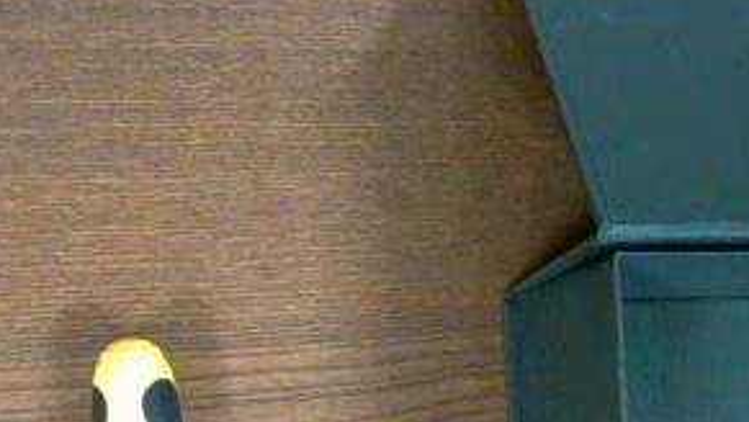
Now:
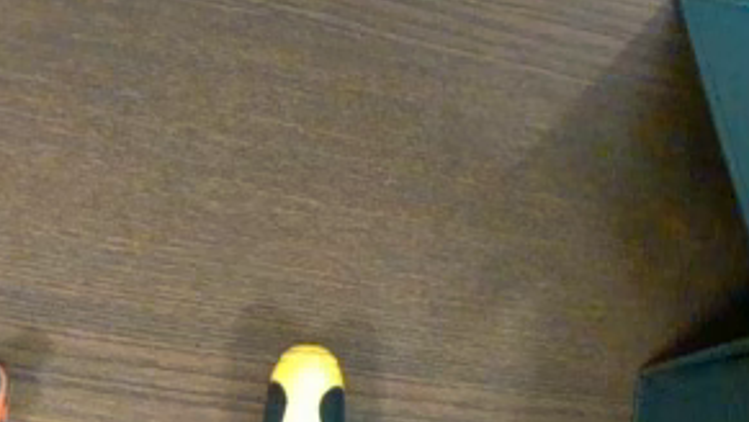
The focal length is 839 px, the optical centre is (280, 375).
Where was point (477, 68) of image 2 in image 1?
out of view
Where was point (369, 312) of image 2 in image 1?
[198, 288]
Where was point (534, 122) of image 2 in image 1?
[345, 44]
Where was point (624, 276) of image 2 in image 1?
[471, 194]
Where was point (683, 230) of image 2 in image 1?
[528, 130]
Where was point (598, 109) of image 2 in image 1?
[414, 15]
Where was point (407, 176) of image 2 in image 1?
[215, 131]
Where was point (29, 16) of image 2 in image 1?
out of view
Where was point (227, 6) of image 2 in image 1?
out of view
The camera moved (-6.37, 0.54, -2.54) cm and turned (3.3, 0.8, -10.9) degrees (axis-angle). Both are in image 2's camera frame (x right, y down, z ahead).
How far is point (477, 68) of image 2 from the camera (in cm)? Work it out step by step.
Same point in image 1: out of view, so can't triangulate
Depth by eye ≈ 34.6 cm
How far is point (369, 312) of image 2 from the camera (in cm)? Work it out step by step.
Same point in image 1: (198, 288)
Lens distortion: small
With the camera's turn undone = (198, 288) rotated by (-3.3, -0.8, 10.9) degrees = (200, 321)
Disparity in x = 200 − 369 = -169 px
Pixels from centre = 200 − 280 = -80 px
Depth = (focal length × move right − pixels from centre × move ahead) ÷ disparity = (839 × (-6.37) − (-80) × (-2.54)) ÷ (-169) = (-5344.43 − 203.2) ÷ (-169) = -5547.63 ÷ (-169) = 32.8 cm
